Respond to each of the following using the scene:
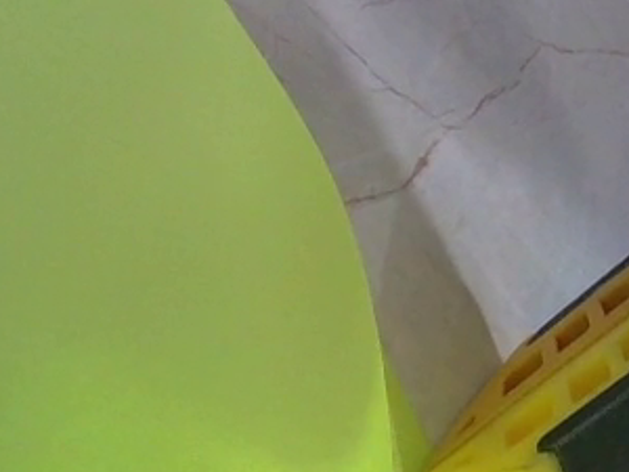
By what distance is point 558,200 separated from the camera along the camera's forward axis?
0.584ft

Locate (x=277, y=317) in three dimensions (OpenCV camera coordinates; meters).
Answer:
(-0.006, 0.014, 0.137)

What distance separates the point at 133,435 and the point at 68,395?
11 mm

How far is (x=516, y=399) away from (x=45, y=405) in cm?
7.6

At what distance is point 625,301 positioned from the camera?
0.449 feet

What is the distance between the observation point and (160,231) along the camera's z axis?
5.08 inches

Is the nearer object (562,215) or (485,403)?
(485,403)

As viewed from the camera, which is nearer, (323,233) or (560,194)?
(323,233)

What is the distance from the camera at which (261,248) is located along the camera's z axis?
137 mm

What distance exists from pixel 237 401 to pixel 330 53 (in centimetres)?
6.4

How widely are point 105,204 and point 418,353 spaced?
63 mm

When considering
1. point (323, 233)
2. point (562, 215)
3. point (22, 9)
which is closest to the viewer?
point (22, 9)

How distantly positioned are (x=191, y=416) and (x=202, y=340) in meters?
0.01

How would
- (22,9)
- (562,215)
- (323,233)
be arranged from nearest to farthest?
(22,9)
(323,233)
(562,215)

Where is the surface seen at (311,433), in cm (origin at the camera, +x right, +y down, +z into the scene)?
(0.0, 3.3, 13.7)

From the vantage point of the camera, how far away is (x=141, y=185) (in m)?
0.13

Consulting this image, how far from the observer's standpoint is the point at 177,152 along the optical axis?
0.433 ft

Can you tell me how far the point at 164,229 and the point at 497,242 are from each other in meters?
0.07

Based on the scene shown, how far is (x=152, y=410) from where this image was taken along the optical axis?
0.410 feet

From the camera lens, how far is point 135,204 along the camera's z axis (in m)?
0.13

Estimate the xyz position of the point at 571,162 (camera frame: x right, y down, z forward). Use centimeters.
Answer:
(5.7, -1.6, 18.1)

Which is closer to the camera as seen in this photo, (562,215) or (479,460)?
(479,460)

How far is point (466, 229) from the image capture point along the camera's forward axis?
0.534ft
